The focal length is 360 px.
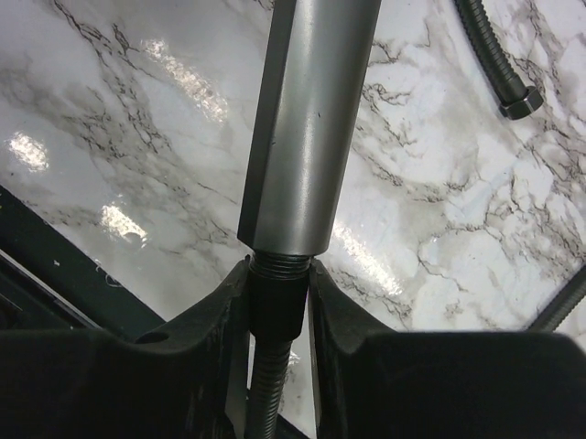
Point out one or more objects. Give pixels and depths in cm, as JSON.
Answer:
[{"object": "black hose nut", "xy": [277, 303], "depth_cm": 12.2}, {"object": "straight handle", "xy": [307, 137], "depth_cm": 10.7}]

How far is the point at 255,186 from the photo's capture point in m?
0.113

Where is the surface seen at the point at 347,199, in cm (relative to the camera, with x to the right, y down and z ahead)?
(3.5, -1.4, 24.1)

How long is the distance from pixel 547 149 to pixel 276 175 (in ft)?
0.873

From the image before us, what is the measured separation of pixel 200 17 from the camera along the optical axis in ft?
0.671

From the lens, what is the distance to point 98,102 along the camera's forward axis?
0.197m

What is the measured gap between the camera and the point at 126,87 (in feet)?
0.656

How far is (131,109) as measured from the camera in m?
0.202

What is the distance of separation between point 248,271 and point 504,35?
0.850ft

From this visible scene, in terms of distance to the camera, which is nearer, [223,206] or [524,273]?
[223,206]

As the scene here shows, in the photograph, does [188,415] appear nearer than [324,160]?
Yes

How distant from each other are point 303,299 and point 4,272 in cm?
18.0

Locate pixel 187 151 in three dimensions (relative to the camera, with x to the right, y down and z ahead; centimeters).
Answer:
(-6.4, -4.1, 21.2)

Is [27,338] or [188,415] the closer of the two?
[27,338]

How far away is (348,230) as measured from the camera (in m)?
0.244

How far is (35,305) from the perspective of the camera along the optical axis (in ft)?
0.667

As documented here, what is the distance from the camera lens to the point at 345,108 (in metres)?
0.110
